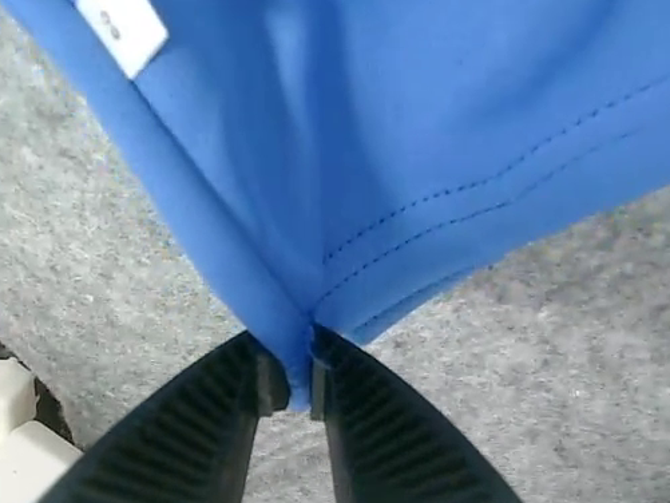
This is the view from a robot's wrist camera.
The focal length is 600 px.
Order the spot at (x=586, y=298) and the blue shirt located at (x=403, y=95) by distance to the camera: which is closest? Return JSON.
=> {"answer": "blue shirt located at (x=403, y=95)"}
depth check: the spot at (x=310, y=424) beyond the spot at (x=536, y=35)? Return JSON.
=> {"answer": true}
Straight-line distance, the spot at (x=232, y=58) to the blue shirt located at (x=403, y=95), in metres? Return JSON.
=> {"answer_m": 0.032}
So how far away from us is the spot at (x=103, y=387) in this picture, in metres? Return JSON.
=> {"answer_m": 0.190}
need distance the spot at (x=458, y=202) to the spot at (x=103, y=387)
Give it in metres. Return JSON.
=> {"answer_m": 0.131}
Nearer to camera: the spot at (x=232, y=58), or the spot at (x=372, y=498)? Return JSON.
=> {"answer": "spot at (x=372, y=498)"}
camera to the spot at (x=458, y=202) distance pls
Give it in metres. Return JSON.
=> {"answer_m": 0.119}
